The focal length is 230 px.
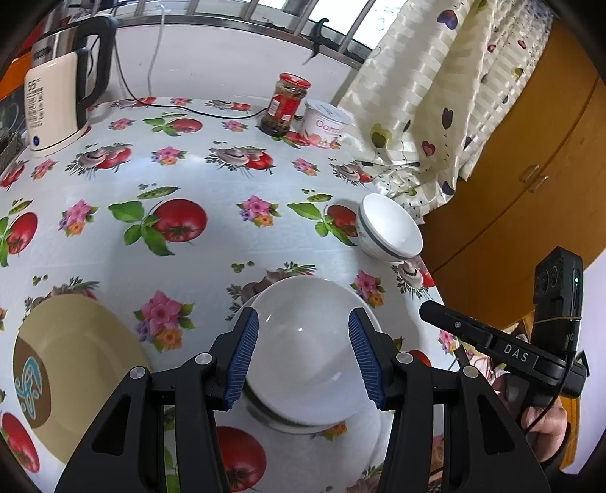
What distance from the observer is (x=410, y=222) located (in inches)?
13.45

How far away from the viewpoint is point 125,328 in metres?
0.134

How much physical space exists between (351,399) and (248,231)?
0.699 ft

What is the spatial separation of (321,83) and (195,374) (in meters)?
0.726

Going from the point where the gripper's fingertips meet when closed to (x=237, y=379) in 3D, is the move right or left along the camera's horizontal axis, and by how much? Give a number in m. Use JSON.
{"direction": "left", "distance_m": 0.024}

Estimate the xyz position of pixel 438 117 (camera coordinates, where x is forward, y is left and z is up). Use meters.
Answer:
(0.500, -0.397, 0.396)

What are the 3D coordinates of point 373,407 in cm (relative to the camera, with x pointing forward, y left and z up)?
(20.5, -7.9, -16.6)

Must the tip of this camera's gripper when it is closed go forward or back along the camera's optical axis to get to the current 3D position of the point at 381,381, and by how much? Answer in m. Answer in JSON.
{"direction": "back", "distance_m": 0.060}

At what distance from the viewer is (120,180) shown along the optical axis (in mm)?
234

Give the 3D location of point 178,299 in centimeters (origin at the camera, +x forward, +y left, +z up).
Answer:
(19.6, 11.6, -4.2)

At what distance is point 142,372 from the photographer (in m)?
0.062

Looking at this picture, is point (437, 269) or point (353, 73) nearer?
point (353, 73)

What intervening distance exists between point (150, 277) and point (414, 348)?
0.331 meters

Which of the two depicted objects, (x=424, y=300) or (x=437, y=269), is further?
(x=437, y=269)

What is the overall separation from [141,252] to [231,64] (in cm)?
52.9

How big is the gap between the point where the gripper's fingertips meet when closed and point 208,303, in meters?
0.117

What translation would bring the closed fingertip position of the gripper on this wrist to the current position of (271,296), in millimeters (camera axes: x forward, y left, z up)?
(36, 21, 4)

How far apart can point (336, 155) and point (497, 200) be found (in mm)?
733

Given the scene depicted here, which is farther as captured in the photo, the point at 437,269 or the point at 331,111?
the point at 437,269

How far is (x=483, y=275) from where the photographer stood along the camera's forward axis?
0.760m

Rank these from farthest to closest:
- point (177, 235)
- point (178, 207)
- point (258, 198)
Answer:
point (258, 198) > point (178, 207) > point (177, 235)

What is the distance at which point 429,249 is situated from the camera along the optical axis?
3.277 feet

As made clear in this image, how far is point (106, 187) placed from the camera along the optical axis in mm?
218

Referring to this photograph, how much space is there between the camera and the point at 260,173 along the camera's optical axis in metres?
0.353

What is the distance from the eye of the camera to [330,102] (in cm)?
60.8

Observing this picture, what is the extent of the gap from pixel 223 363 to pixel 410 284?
0.338 meters

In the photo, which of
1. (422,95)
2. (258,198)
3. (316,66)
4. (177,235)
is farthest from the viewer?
(316,66)
